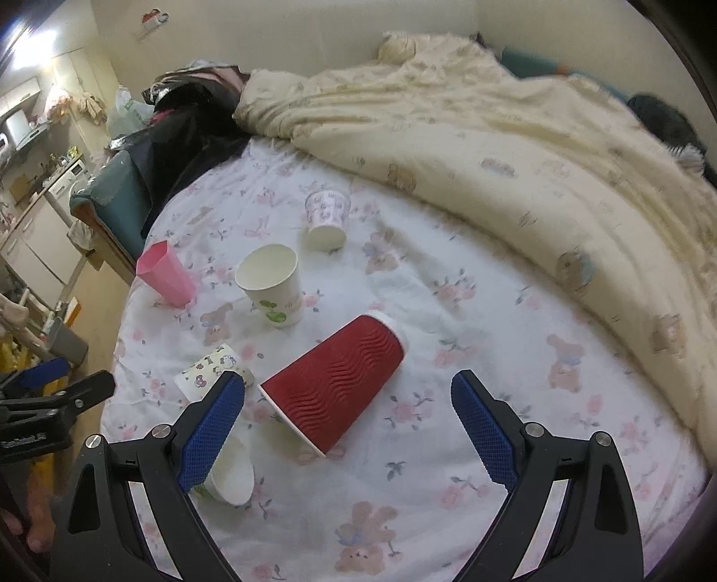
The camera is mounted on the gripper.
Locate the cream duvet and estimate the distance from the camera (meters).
(516,157), 0.329 metres
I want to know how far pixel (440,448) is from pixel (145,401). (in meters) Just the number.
0.360
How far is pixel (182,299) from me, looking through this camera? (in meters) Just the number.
0.365
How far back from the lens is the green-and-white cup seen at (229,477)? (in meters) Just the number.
0.193
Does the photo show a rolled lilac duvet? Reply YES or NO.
NO.
